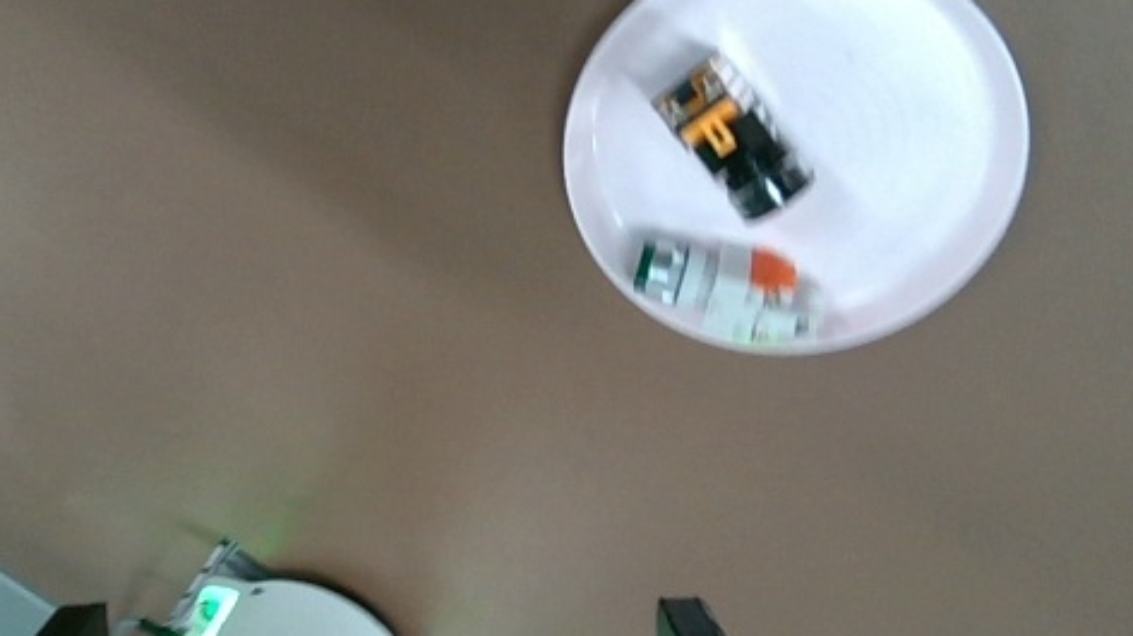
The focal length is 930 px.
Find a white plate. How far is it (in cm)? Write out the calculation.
Location: (879, 70)
Edges: (565, 146), (1026, 146)
Size in pixels = 1026 - 565 = 461 px
Real size ≈ 18.4 cm
Depth = focal length · real size / size in pixels = 930 · 18.4 / 461 = 37.1 cm
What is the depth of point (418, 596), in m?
0.614
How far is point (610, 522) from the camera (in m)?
0.533
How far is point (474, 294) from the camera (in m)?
0.484
